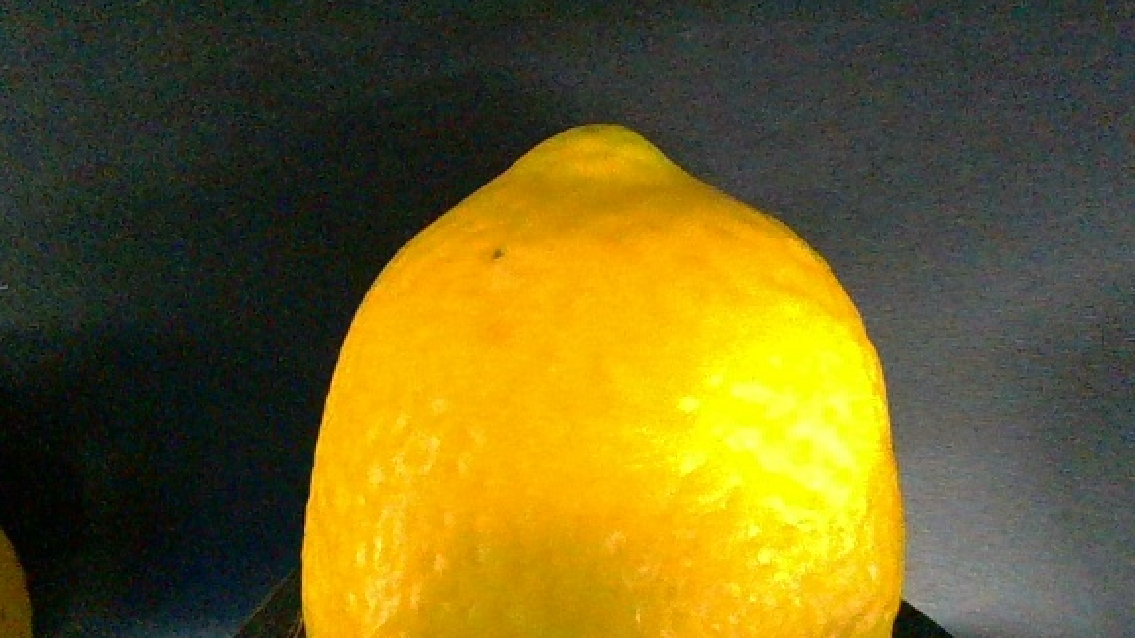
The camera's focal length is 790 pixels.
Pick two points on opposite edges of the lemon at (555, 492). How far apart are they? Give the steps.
Actual size ~ 5.4 cm
Opposite edges: (311, 492), (900, 492)
Apparent size = 900 - 311 = 589 px
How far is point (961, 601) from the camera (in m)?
0.130
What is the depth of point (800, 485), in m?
0.064
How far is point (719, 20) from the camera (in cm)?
11.9
